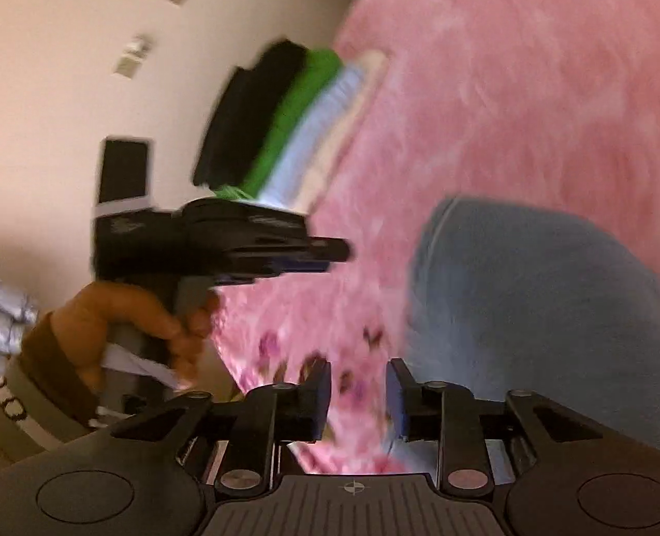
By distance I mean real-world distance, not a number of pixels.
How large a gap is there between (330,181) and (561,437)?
450 mm

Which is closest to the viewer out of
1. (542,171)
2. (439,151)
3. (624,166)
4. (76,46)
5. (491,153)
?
(624,166)

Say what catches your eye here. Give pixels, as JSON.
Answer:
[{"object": "jeans", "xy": [562, 311]}]

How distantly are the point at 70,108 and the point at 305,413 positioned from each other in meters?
1.635

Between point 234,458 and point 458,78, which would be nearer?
point 234,458

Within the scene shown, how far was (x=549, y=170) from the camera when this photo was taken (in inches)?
9.77

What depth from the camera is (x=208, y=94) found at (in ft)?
4.780

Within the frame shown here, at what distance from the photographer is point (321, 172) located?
509 millimetres

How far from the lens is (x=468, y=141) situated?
0.322 m

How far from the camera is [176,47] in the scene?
1.329 meters

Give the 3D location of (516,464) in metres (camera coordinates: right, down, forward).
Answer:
(0.037, 0.039, 0.064)

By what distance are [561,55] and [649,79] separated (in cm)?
9.3

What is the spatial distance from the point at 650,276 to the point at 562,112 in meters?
0.155

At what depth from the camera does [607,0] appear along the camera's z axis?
0.222 metres

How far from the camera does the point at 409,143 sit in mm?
388

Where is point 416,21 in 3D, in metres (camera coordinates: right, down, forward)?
(0.118, -0.355, 0.464)

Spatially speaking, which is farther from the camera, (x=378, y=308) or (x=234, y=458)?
(x=378, y=308)

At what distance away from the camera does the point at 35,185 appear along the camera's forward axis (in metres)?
1.172
